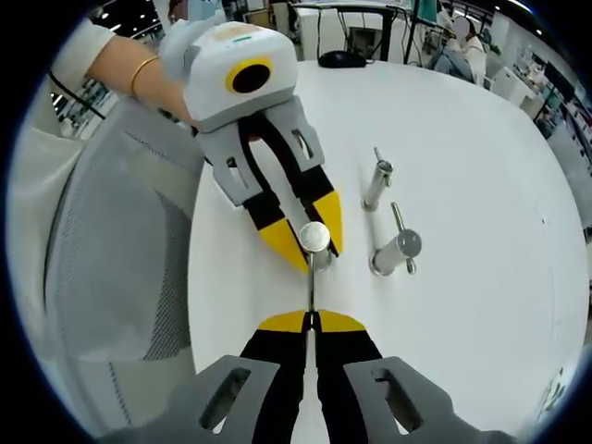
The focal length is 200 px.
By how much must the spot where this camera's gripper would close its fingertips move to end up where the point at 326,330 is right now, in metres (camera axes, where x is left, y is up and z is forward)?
(-0.006, 0.012, -0.042)

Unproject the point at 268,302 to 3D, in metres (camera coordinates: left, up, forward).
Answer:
(0.034, -0.069, 0.167)

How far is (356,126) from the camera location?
0.241 m

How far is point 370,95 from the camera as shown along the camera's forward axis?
0.273 m

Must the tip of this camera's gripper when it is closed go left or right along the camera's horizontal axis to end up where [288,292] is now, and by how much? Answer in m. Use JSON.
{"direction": "left", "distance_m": 0.020}

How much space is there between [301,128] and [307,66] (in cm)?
35.1

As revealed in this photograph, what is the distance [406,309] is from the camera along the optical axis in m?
0.152

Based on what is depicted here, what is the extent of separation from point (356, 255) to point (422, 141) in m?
0.196

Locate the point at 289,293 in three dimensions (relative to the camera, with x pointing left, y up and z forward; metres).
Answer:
(0.015, -0.061, 0.168)

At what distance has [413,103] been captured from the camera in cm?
26.3

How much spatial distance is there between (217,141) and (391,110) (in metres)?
0.271

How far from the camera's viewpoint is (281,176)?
0.217 metres

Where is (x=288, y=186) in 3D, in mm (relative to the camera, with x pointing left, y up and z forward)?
(19, 42, 210)

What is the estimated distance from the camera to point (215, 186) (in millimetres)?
221

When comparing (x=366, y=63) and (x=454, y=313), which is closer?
(x=454, y=313)

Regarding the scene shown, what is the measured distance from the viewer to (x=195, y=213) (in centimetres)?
21.0

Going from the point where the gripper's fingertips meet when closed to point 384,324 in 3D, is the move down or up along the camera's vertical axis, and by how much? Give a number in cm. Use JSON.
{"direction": "down", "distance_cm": 2.6}

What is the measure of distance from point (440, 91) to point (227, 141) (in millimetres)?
472

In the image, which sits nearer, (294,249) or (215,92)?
(215,92)

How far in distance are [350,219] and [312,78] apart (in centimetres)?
31.1

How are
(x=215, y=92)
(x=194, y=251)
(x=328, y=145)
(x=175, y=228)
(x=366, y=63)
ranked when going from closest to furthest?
(x=215, y=92) → (x=194, y=251) → (x=328, y=145) → (x=175, y=228) → (x=366, y=63)

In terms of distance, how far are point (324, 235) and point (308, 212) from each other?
0.034m

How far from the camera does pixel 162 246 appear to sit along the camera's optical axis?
25.6 cm

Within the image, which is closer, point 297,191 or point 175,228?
point 297,191

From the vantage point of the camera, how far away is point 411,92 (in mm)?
278

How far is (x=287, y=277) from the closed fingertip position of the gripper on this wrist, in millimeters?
55

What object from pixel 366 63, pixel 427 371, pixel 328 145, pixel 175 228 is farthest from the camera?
pixel 366 63
